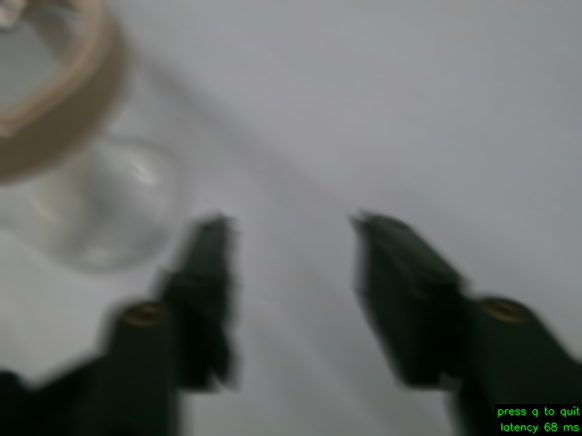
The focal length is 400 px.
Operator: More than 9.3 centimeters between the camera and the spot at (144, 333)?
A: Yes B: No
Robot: B
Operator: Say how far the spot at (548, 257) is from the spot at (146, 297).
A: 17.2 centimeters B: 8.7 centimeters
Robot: A
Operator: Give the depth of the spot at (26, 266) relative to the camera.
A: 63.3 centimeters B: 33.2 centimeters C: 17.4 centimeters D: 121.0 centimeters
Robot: C
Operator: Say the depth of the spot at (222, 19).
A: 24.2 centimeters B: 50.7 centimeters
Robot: A
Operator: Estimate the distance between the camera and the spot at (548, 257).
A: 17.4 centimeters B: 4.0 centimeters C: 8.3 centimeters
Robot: A
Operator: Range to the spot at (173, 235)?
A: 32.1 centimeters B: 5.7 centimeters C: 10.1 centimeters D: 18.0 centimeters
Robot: D
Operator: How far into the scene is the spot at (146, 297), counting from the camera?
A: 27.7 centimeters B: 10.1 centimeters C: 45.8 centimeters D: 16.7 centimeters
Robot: D
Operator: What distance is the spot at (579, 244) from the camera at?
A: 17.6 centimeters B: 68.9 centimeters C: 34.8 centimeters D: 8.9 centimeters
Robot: A
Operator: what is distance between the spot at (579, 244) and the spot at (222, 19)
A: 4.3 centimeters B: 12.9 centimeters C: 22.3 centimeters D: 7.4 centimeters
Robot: C
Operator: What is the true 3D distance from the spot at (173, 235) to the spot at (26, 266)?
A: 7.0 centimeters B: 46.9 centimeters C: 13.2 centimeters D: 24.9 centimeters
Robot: A
